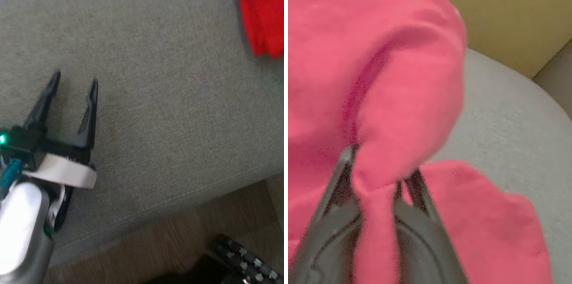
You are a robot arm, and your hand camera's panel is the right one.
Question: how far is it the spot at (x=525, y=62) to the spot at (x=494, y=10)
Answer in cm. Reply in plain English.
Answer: The straight-line distance between the spot at (x=525, y=62) and the spot at (x=494, y=10) is 9.0 cm.

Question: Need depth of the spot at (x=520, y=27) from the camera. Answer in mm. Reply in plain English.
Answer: The spot at (x=520, y=27) sits 484 mm from the camera.

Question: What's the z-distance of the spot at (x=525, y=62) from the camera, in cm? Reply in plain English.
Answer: From where the picture was taken, the spot at (x=525, y=62) is about 52.5 cm away.

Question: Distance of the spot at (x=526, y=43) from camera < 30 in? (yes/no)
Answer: yes

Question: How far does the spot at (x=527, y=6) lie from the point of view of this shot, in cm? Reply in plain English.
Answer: From the viewpoint of this photo, the spot at (x=527, y=6) is 46.5 cm away.

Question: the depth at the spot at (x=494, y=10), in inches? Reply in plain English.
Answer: From where the picture was taken, the spot at (x=494, y=10) is about 18.4 in away.

